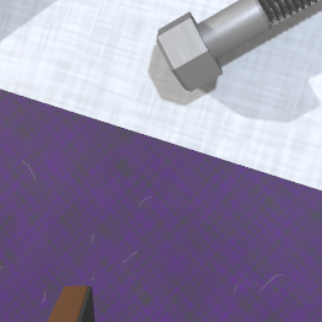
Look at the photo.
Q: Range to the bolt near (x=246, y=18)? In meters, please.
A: 0.222m.
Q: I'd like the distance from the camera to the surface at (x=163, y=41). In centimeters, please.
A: 22.6cm.
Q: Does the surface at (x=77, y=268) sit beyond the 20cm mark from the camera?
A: Yes.
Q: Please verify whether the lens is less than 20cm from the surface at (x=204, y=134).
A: No.
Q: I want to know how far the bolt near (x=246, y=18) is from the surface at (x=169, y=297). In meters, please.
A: 0.112m.
